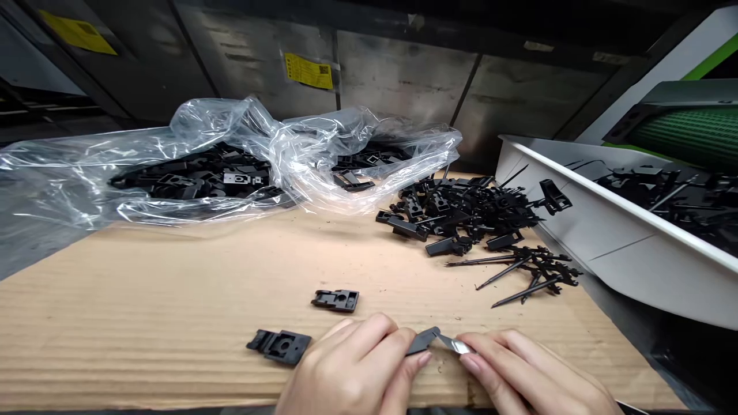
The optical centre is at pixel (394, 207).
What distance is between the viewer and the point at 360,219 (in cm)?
26.5

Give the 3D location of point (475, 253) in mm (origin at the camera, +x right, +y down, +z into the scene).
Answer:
(107, 81, 242)

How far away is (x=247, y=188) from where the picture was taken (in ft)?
0.819

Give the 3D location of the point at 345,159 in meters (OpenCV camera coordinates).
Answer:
(-0.099, -0.128, 0.369)

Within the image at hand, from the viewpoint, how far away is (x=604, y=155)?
0.456 m

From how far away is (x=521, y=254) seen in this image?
0.230 meters

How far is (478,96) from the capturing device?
15.30 inches

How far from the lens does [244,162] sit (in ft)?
0.925

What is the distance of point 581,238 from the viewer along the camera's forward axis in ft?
0.839

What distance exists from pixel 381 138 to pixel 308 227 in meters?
0.299

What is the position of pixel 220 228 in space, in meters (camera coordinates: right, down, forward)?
(-0.211, 0.034, 0.223)

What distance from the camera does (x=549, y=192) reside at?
0.778ft

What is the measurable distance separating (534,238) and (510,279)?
4.72 inches

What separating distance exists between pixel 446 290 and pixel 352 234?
0.453 feet

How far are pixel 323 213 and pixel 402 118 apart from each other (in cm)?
27.6

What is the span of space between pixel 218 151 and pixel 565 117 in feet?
2.368

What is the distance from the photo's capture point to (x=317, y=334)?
0.486 feet
